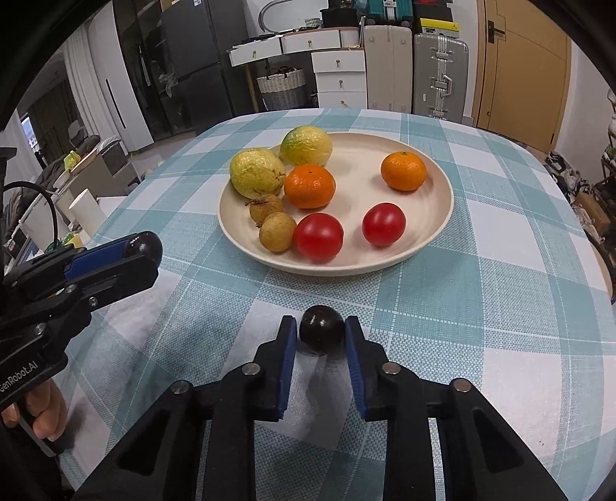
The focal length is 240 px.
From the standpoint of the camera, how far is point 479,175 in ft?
0.79

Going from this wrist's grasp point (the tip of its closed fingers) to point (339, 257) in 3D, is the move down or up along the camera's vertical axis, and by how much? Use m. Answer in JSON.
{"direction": "up", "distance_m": 0.043}

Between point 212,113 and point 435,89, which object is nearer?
point 435,89

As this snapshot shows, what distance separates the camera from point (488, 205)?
203 mm

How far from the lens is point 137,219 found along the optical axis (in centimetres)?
26.8

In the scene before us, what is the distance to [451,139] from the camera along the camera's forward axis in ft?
1.01

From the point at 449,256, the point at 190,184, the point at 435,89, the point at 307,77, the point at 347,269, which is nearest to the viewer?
the point at 347,269

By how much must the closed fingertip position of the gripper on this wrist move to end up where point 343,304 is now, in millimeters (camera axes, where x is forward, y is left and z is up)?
(28, -16, 11)

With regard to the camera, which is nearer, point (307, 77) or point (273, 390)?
point (273, 390)

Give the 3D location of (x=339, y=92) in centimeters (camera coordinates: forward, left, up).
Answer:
(139.1, -15.2, 127.7)

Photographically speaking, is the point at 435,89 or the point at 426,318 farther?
the point at 435,89

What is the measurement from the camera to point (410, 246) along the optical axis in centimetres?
17.1

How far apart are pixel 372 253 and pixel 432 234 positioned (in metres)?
0.05

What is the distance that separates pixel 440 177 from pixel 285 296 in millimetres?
177

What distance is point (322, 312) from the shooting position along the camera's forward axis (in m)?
0.13

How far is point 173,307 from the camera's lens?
17.1 cm

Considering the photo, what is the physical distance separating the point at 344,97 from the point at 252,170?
1.71m

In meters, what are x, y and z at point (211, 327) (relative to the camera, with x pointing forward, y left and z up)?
(0.156, 0.079, -0.045)

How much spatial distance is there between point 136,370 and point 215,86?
220.6 cm

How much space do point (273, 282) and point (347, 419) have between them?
109 millimetres

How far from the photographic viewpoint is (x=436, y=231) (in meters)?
0.14

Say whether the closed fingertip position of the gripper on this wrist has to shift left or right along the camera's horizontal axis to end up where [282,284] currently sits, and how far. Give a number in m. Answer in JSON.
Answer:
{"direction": "left", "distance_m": 0.028}

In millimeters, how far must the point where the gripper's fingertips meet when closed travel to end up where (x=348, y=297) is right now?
39

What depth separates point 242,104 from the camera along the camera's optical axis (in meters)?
1.66

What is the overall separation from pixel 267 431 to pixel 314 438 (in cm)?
2.8

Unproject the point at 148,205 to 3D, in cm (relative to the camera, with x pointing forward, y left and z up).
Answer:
(28.6, 26.3, 9.4)

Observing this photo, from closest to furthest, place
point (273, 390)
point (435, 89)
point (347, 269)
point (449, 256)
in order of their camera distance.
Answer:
point (273, 390), point (347, 269), point (449, 256), point (435, 89)
